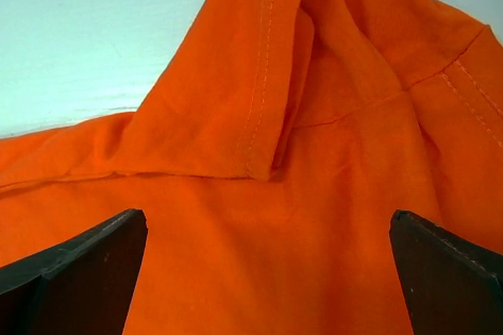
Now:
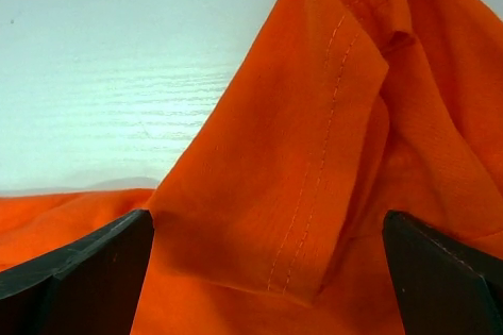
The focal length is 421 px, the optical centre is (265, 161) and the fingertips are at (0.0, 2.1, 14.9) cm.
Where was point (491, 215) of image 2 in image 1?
[391, 94]
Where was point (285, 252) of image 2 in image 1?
[245, 140]
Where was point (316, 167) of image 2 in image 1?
[262, 73]
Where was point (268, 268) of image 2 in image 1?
[232, 156]
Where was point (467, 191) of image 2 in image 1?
[373, 79]
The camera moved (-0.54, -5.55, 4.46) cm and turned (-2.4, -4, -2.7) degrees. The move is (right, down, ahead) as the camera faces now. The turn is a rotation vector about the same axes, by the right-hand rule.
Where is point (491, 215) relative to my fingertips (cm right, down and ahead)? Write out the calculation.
Same point in image 1: (391, 94)
Lens distortion: small
Corrected for the turn = (391, 94) rotated by (2.4, 4, 2.7) degrees = (428, 81)
Parallax in y = 81 - 215 = -134 px
Pixels from centre = 81 - 161 = -80 px
Depth = (focal length * move down - pixels from centre * move ahead) / parallax = (421 * (-5.55) - (-80) * 4.46) / (-134) = (-2336.55 - (-356.8)) / (-134) = -1979.75 / (-134) = 14.8 cm
Right of the camera ≈ 8.1 cm
Down from the camera ≈ 1.9 cm
From the fingertips = (right, down, depth) - fingertips = (8.1, 1.9, 14.8) - (0.0, 2.1, 14.9) = (8.1, -0.2, -0.1) cm
Between the fingers? no
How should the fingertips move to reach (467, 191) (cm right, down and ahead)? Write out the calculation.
Same point in image 1: (373, 79)
Lens distortion: small
Corrected for the turn = (373, 79) rotated by (2.4, 4, 2.7) degrees = (410, 65)
Parallax in y = 65 - 191 = -126 px
Pixels from centre = 65 - 161 = -96 px
Depth = (focal length * move down - pixels from centre * move ahead) / parallax = (421 * (-5.55) - (-96) * 4.46) / (-126) = (-2336.55 - (-428.16)) / (-126) = -1908.39 / (-126) = 15.1 cm
Right of the camera = (x - centre x) * depth / focal length = (467 - 265) * 15.1 / 421 = 7.2 cm
Down from the camera = (y - centre y) * depth / focal length = (191 - 161) * 15.1 / 421 = 1.1 cm
From the fingertips = (right, down, depth) - fingertips = (7.2, 1.1, 15.1) - (0.0, 2.1, 14.9) = (7.2, -1.0, 0.2) cm
Between the fingers? no
